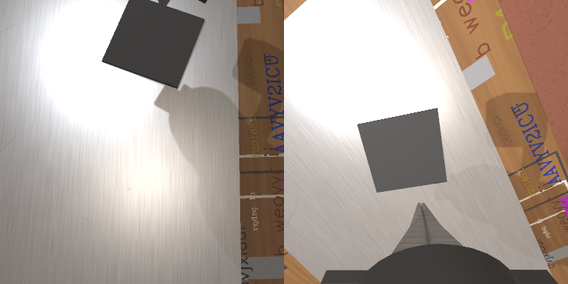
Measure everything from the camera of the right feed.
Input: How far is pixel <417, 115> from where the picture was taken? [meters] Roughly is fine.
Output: 0.20 m
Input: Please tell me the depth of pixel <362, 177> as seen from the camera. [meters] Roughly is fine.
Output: 0.21 m
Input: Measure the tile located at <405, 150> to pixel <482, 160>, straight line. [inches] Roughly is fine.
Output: 4 in
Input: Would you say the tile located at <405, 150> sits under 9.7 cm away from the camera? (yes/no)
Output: no
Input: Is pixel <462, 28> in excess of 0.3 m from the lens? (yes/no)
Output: no
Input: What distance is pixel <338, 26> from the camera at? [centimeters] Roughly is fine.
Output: 17 cm
